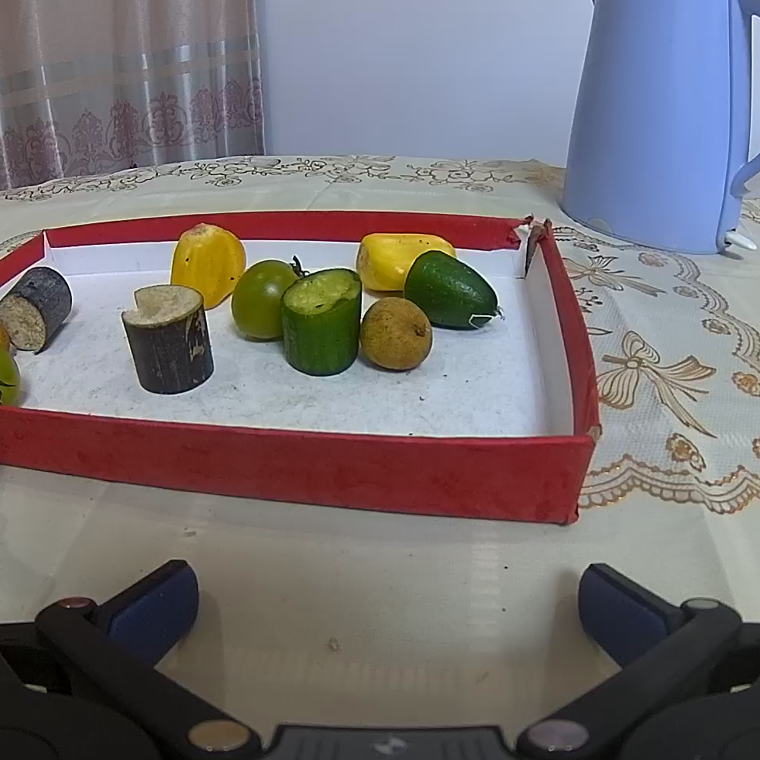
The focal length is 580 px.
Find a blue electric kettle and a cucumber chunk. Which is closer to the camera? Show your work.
Blue electric kettle: pixel (678, 109), depth ≈ 32.5 cm
Cucumber chunk: pixel (321, 320), depth ≈ 21.7 cm
Depths: 21.7 < 32.5
Answer: cucumber chunk
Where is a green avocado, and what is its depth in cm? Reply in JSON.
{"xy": [451, 289], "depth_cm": 24.4}
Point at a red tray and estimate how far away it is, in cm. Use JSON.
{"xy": [267, 459], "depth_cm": 16.2}
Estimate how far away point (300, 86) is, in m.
1.140
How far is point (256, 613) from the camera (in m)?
0.145
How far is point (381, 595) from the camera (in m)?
0.151
